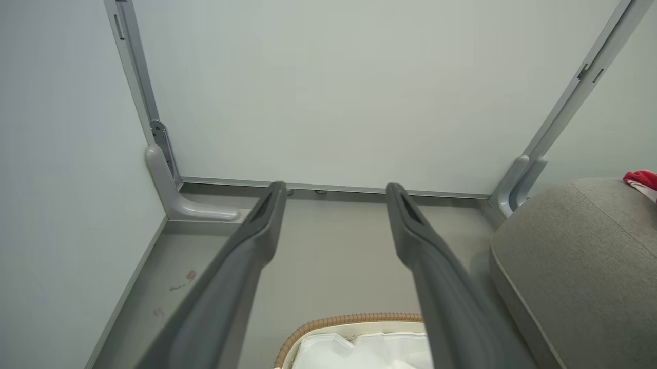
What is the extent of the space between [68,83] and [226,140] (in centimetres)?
32.7

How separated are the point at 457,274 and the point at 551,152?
90.1cm

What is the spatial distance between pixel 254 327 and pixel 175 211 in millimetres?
295

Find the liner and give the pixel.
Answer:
[360, 348]

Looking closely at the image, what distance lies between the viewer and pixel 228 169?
25.40 inches

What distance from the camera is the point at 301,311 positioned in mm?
509

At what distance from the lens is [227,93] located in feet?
1.718

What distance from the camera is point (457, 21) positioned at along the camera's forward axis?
18.94 inches

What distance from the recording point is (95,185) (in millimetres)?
329

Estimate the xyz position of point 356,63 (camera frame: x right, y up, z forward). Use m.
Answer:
(0.057, 0.232, 0.513)

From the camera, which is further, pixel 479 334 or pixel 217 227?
pixel 217 227

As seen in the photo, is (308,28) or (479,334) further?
(308,28)

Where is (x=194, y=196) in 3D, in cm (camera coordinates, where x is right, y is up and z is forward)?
(-38.2, -6.0, 69.7)

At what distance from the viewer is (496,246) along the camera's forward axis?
553 mm

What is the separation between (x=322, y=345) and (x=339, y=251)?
283 mm

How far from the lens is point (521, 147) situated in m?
0.692

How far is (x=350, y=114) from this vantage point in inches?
22.96
